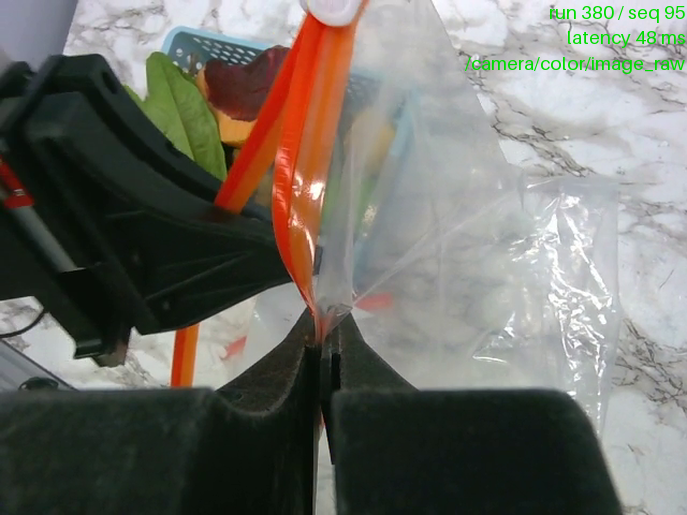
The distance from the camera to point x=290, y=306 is 48.5 cm.
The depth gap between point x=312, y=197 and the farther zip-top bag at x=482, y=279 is 30.1 cm.
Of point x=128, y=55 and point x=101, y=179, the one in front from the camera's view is point x=101, y=179.
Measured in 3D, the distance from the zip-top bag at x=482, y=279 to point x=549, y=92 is 19.2 cm.
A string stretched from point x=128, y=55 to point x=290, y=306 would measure 42.7 cm.
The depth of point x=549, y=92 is 40.7 cm.
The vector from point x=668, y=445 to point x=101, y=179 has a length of 46.6 cm.
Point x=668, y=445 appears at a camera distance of 36.4 cm.
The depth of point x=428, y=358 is 42.8 cm.
